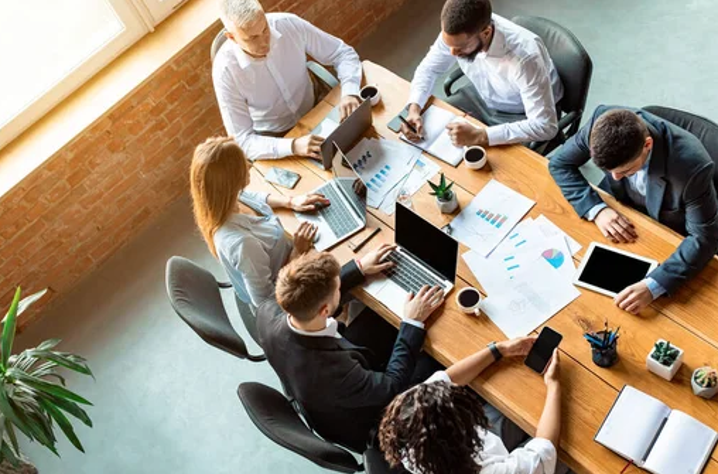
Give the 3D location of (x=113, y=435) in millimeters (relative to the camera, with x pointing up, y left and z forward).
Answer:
(-1002, 1241, 3887)

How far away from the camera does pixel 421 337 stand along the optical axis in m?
2.76

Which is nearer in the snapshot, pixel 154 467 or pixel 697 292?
pixel 697 292

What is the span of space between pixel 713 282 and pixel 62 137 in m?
3.18

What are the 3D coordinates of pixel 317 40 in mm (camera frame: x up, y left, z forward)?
(975, 207, 3787)

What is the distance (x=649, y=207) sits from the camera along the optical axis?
2.88 meters

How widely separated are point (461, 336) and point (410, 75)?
247cm

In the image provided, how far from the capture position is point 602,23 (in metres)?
4.66

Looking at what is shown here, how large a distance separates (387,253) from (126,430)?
1812mm

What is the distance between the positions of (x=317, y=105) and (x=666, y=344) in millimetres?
1955

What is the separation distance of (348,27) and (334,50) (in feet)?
3.92

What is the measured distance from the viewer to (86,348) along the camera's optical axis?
4.22m

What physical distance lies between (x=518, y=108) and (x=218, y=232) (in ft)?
5.04

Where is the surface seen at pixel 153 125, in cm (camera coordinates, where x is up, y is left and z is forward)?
(63, 116, 430)

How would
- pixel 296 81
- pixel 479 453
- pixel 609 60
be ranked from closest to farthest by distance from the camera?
pixel 479 453
pixel 296 81
pixel 609 60

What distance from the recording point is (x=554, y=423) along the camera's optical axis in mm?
2415

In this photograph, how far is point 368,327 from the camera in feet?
10.7

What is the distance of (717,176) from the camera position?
2.84 m

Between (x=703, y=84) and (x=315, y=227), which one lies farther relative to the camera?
(x=703, y=84)

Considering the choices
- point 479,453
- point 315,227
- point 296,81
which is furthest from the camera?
point 296,81

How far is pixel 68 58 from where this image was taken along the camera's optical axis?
13.7 feet

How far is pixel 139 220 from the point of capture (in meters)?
4.56

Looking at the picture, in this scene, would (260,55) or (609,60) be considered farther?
(609,60)
